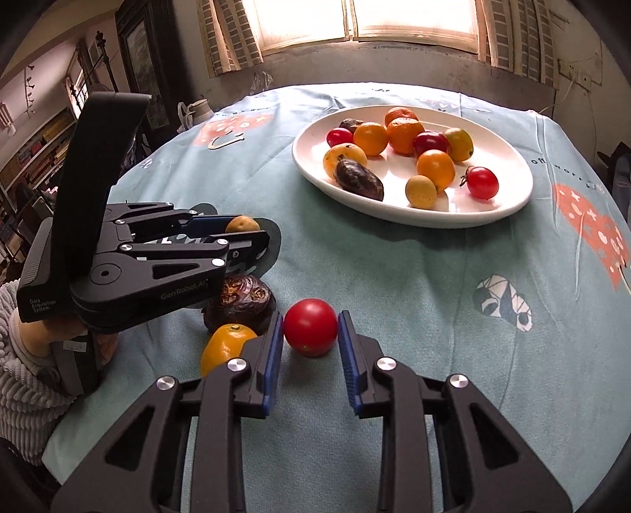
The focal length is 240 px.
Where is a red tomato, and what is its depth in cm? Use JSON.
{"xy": [310, 332], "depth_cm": 11.3}
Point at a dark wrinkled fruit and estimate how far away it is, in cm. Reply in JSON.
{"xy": [241, 302], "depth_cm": 13.3}
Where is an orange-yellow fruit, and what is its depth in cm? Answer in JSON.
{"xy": [225, 345], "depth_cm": 10.5}
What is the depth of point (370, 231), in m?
0.179
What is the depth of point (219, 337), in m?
0.109
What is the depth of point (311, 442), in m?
0.095
